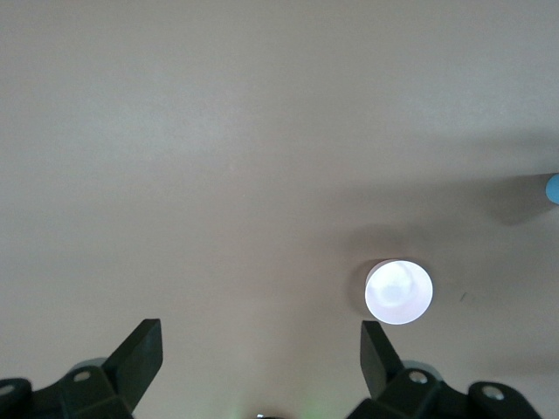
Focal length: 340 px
Work out how far point (19,15) is from the camera's viewpoint. No need to be exact. -> roughly 55 cm
is point (278,386) closer than 30 cm to the camera
Return a boolean. -> false
Need depth of point (422,294) from the camera. No need to be exact. -> roughly 58 cm
What's the camera's distance to point (99,243)? No need to be exact. -> roughly 61 cm
What distance separates point (486,316) from the camera? No need to be exact. -> roughly 62 cm
Compute the depth of point (205,349) in camera coordinates. No need to be exact. -> roughly 64 cm
Depth estimate for point (6,161), please. No need to be exact. -> roughly 59 cm
